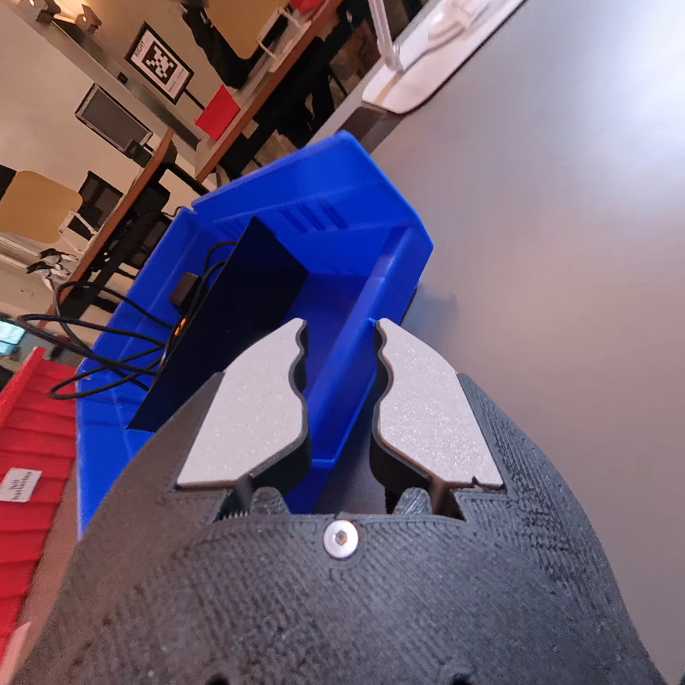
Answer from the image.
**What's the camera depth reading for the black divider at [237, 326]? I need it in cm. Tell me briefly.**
It's 24.9cm away.

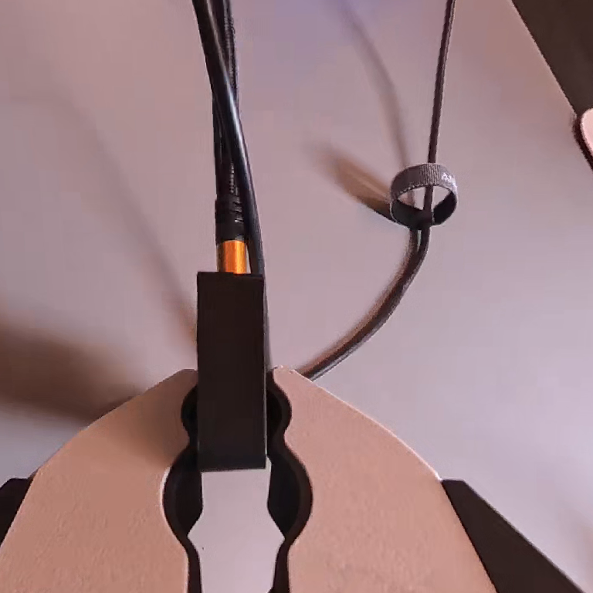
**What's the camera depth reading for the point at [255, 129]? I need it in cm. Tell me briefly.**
It's 30.6cm away.

